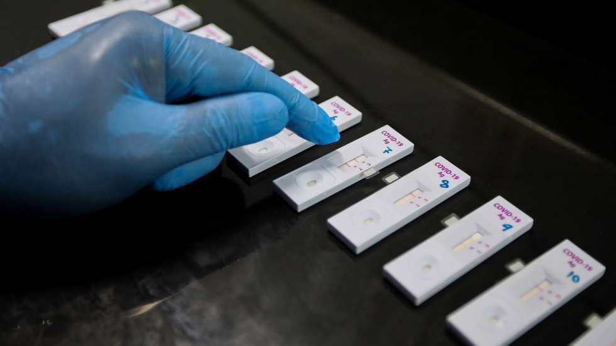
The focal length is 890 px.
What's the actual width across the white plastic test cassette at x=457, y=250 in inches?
0.8
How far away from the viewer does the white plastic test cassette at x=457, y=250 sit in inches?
14.5
